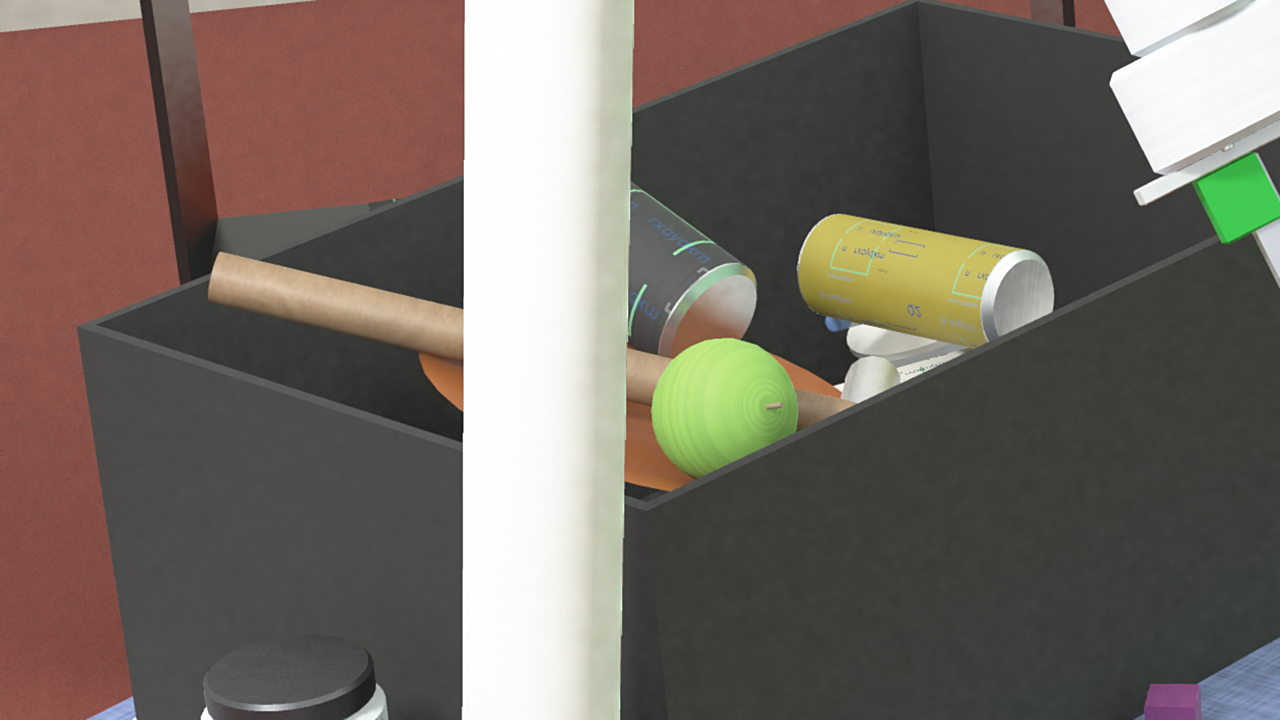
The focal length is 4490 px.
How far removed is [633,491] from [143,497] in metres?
0.366

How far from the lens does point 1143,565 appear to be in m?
2.146

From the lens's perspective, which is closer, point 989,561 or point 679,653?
point 679,653

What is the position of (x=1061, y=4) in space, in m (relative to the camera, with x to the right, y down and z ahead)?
(0.330, -0.278, 3.517)

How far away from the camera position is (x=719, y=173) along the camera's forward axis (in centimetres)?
245.8

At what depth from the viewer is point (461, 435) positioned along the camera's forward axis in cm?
236.3

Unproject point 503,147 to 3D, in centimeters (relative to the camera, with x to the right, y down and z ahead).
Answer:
(-5.2, -8.2, 172.7)

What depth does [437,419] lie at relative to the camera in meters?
2.349

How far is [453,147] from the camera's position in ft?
16.422

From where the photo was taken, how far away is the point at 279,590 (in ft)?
6.966

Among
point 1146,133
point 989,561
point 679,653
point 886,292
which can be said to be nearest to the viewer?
point 1146,133

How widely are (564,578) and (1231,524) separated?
1.644 feet

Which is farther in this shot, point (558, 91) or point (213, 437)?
point (213, 437)

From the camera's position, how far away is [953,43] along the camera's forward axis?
2532mm

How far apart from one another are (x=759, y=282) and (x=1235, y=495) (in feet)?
1.311

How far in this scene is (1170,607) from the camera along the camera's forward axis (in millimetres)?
2167

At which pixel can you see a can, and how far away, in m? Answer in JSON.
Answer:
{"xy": [921, 281], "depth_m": 2.230}

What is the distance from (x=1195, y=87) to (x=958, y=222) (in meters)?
0.980
